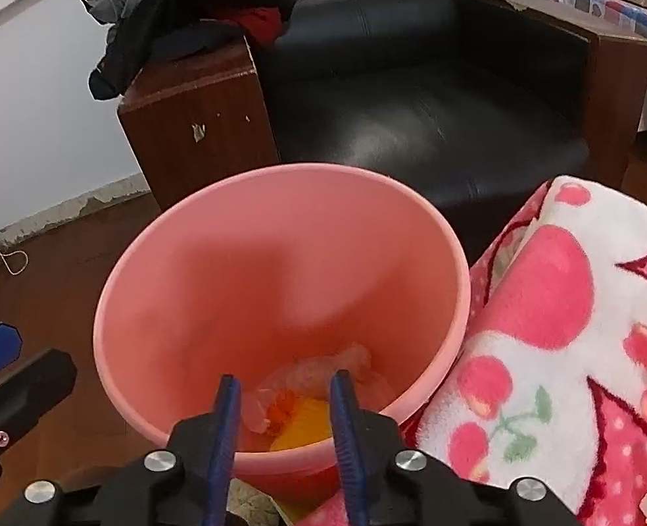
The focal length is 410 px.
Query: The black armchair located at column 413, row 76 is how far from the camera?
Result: 81.9 centimeters
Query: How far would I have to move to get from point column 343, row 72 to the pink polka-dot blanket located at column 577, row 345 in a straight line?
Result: 83.1 centimeters
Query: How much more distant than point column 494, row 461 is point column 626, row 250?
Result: 6.1 centimeters
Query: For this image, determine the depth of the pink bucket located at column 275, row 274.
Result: 34.6 centimeters
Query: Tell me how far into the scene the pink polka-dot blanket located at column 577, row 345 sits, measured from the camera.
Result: 19.7 centimeters
